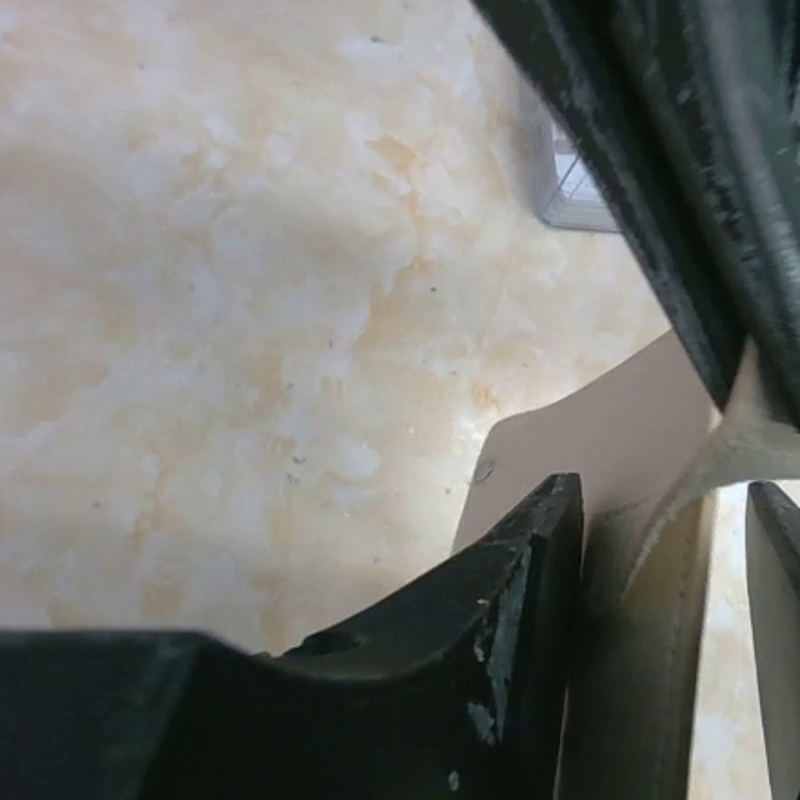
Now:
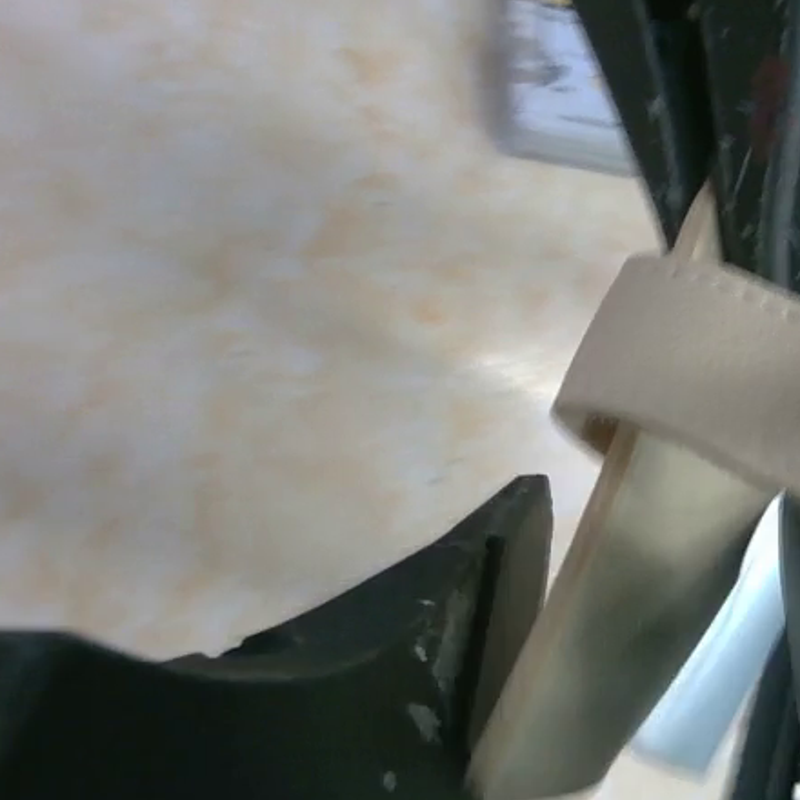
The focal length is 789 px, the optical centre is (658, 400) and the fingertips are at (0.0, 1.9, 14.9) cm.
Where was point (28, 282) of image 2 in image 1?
[80, 406]
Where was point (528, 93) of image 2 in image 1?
[562, 164]
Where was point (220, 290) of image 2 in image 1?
[274, 395]
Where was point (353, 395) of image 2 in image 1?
[417, 490]
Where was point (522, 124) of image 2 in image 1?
[560, 195]
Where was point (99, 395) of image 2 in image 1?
[159, 514]
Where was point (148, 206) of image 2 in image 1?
[197, 316]
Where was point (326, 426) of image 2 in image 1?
[389, 527]
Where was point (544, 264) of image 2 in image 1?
[600, 336]
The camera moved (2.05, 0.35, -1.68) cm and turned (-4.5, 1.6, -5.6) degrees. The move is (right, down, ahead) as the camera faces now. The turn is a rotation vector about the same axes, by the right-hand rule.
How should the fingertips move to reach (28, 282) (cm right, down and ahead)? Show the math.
In image 1: (80, 406)
Lens distortion: too large to triangulate
Estimated depth: about 26.8 cm
Right of the camera: about -21.7 cm
Down from the camera: about -4.1 cm
From the fingertips = (right, down, depth) - fingertips = (-21.7, -4.1, 26.8) - (0.0, 1.9, 14.9) = (-21.7, -6.0, 11.9) cm
Between the fingers? no
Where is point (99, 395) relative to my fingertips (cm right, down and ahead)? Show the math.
In image 1: (159, 514)
Lens distortion: too large to triangulate
Estimated depth: about 27.2 cm
Right of the camera: about -19.6 cm
Down from the camera: about -0.2 cm
From the fingertips = (right, down, depth) - fingertips = (-19.6, -0.2, 27.2) - (0.0, 1.9, 14.9) = (-19.6, -2.1, 12.3) cm
Between the fingers? no
